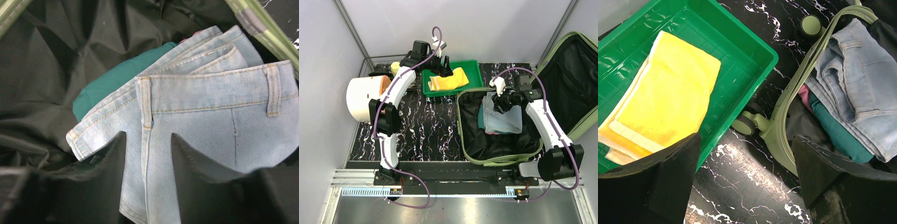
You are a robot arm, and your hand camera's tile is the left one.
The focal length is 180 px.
Depth-wise, along the approach, the teal garment at pixel [112, 79] lies in front of the fingers by 10.5 centimeters.
In the left-right direction, the teal garment at pixel [112, 79] is displaced from the claw by 4.8 centimeters to the left.
